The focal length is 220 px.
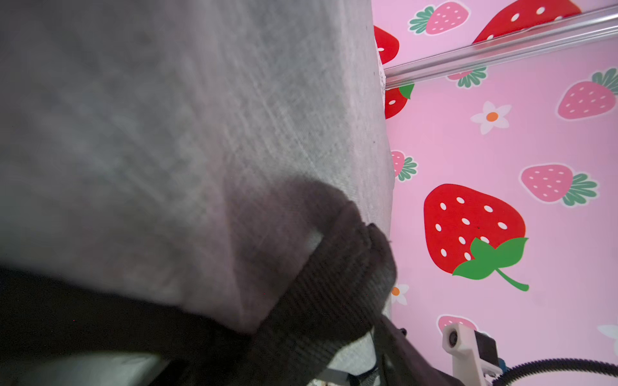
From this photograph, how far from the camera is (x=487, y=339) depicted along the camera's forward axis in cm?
23.7

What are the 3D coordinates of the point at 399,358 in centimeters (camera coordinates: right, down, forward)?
(3.2, 4.8, 6.9)

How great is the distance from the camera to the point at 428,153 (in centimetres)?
49.3

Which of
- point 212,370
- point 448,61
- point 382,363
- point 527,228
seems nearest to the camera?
point 212,370

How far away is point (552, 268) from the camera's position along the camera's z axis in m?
0.379

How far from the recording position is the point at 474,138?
0.453 meters

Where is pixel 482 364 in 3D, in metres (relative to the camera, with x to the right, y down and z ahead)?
(0.188, 0.159, 0.223)

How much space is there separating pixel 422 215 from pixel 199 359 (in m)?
0.524

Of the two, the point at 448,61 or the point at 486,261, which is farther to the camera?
the point at 448,61

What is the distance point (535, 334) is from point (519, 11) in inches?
20.91

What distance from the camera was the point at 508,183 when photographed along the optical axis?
1.375 feet

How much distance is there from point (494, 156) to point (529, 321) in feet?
0.960

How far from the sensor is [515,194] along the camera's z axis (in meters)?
0.412

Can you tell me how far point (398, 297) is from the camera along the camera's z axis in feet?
1.637

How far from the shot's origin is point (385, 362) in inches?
3.18

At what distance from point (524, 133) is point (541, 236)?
18.5 cm

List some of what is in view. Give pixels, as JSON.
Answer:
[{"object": "black strap", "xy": [334, 284]}]
